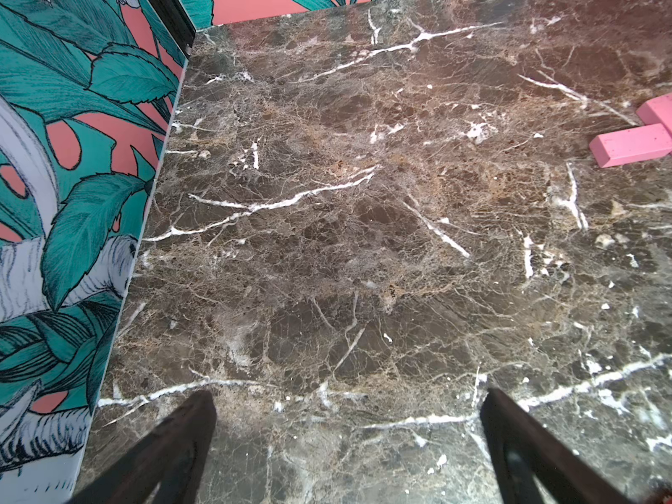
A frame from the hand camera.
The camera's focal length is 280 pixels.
> how much further forward from the gripper tips to the pink block near x=645, y=142
[metres] Round it. Tell me briefly.
Around 0.23 m forward.
> how far is the pink block near x=645, y=142 off the gripper line vertically in the hand cam
[metres] Round it. Tell me briefly.
Roughly 0.05 m up.
> In order to align with the pink block near x=645, y=142, should the arm translate left or right? Tell me briefly.
Right, no doubt.
